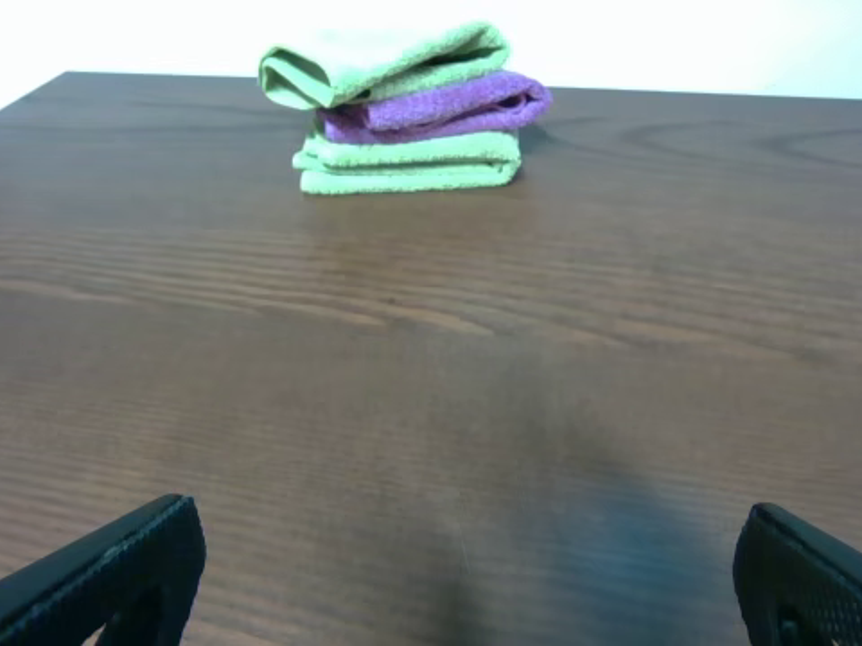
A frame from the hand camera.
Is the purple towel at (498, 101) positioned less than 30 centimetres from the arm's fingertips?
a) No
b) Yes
a
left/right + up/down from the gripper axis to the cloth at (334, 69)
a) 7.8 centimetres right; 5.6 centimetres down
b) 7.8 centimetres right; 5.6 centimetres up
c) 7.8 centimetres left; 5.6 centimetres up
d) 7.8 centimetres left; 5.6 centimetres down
c
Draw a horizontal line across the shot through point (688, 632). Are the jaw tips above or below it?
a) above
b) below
a
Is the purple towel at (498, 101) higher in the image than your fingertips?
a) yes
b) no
a
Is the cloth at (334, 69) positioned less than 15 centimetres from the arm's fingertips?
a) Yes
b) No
b
